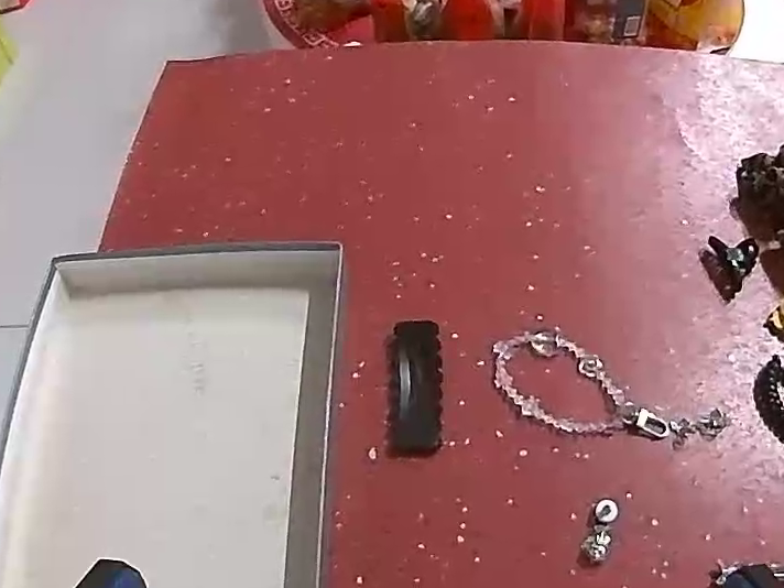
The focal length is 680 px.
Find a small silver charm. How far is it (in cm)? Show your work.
Position in the image: (601, 515)
Endpoints: (591, 564), (608, 497)
Apparent span = √((608 - 591)² + (564 - 497)²) = 69 px
Actual span ≈ 3.8 cm
Depth = focal length · actual span / apparent span = 680 · 3.8 / 69 = 37.4 cm
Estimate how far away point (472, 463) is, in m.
0.379
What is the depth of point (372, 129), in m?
0.497
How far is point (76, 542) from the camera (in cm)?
36.1
